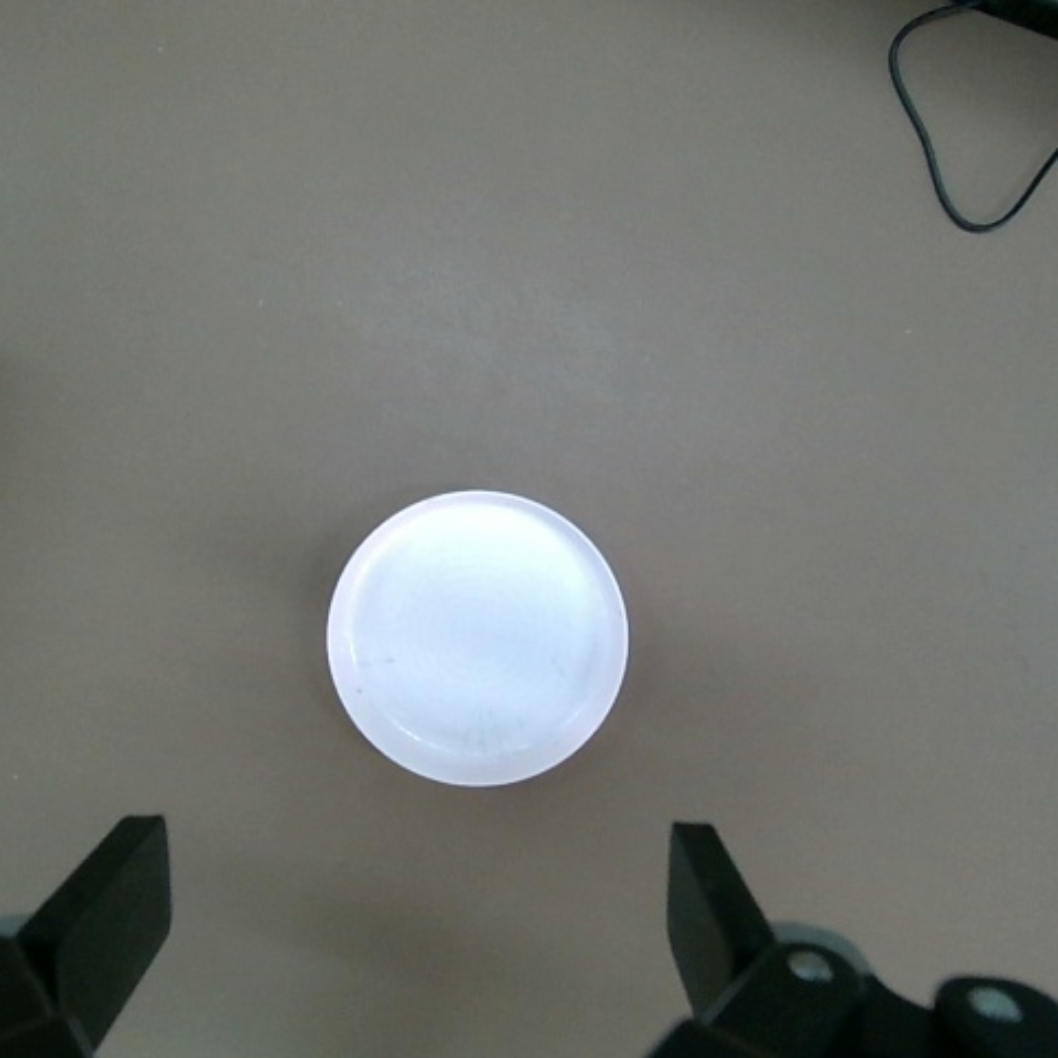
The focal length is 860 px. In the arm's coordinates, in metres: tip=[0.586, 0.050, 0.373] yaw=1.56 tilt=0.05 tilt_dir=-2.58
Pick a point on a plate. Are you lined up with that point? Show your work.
Plate: at (474, 622)
Going straight down, the gripper lands at: (478, 584)
Gap right in the picture ≈ -0.003 m
Gap up in the picture ≈ -0.024 m
Picture right, in the arm's axes = (cos(yaw), sin(yaw)) = (cos(1.56), sin(1.56)) = (0.011, 1.000)
Picture up, in the arm's axes = (-sin(yaw), cos(yaw)) = (-1.000, 0.011)
Move = gap right · picture right + gap up · picture up = -0.003 · (0.011, 1.000) + (-0.024) · (-1.000, 0.011) = (0.024, -0.003) m
New position = tip + move = (0.586, 0.050) + (0.024, -0.003) = (0.610, 0.047) m
Distance to move = √(0.024² + (-0.003)²) = 0.024 m
Lined up (within 0.02 m)? 0.024 ≥ 0.02, so no
